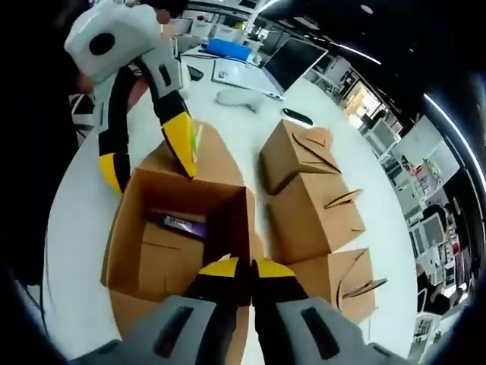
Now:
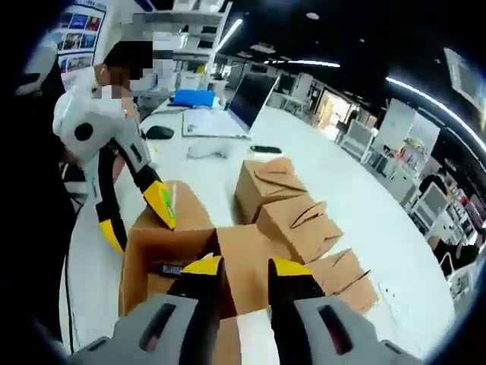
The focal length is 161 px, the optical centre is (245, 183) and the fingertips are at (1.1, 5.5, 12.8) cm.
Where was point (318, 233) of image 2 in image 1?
[345, 222]
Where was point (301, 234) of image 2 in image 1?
[331, 218]
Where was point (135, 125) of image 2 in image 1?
[171, 45]
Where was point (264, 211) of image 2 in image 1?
[300, 179]
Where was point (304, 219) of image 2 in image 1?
[339, 202]
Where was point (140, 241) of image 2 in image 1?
[145, 183]
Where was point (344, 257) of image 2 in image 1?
[362, 256]
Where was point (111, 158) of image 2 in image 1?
[130, 81]
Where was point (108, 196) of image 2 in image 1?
[118, 125]
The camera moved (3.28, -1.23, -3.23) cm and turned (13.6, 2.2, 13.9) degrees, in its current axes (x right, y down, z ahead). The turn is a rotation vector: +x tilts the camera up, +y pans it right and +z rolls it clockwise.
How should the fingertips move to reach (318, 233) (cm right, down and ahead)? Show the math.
Match in image 1: (345, 222)
Lens distortion: too large to triangulate
Estimated depth ≈ 18.3 cm
Right of the camera ≈ 9.3 cm
Down from the camera ≈ 6.4 cm
From the fingertips = (right, down, depth) - fingertips = (9.3, 6.4, 18.3) - (1.1, 5.5, 12.8) = (8.2, 0.9, 5.5) cm
Between the fingers? no
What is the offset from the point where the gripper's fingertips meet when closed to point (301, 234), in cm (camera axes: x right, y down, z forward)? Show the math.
Match in image 1: (331, 218)
Lens distortion: too large to triangulate
Estimated depth ≈ 17.9 cm
Right of the camera ≈ 6.7 cm
Down from the camera ≈ 6.2 cm
From the fingertips = (right, down, depth) - fingertips = (6.7, 6.2, 17.9) - (1.1, 5.5, 12.8) = (5.6, 0.7, 5.1) cm
Between the fingers? no
